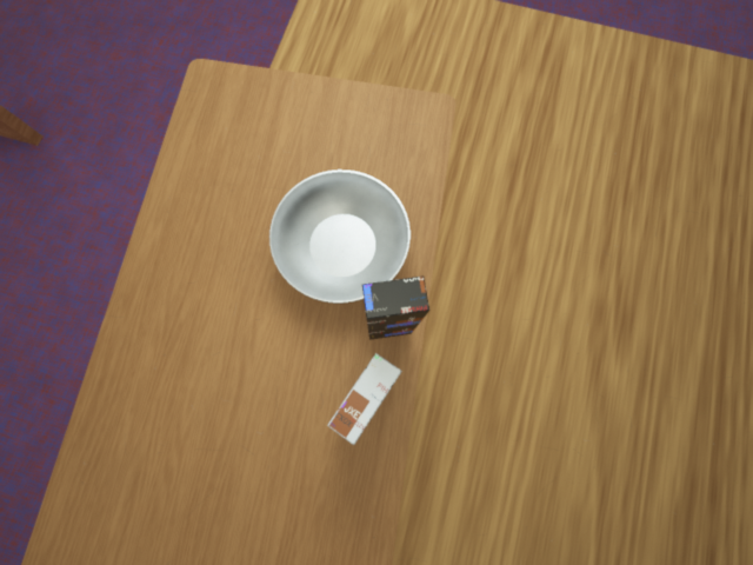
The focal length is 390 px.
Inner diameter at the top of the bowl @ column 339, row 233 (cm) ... 12.9 cm
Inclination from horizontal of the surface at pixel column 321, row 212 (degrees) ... 28 degrees
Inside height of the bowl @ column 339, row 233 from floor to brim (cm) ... 3.2 cm
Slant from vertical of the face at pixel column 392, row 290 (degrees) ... 90 degrees
